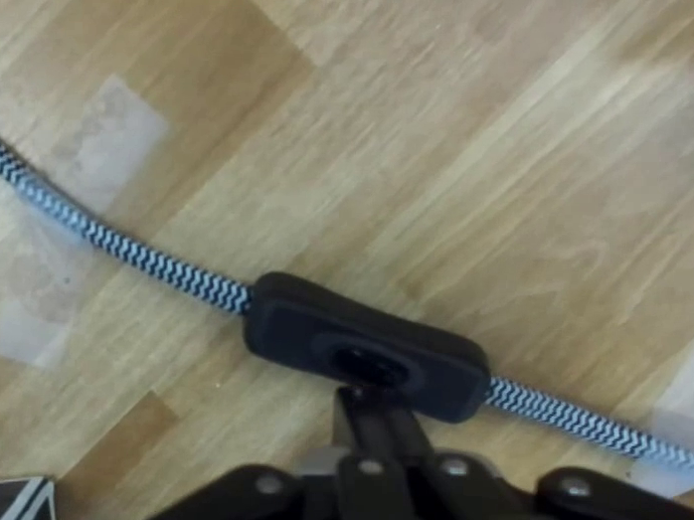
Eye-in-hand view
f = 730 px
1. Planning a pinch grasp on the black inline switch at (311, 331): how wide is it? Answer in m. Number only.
0.018
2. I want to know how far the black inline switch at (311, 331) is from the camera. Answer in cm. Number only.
16.4
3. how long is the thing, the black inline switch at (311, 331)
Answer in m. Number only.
0.057
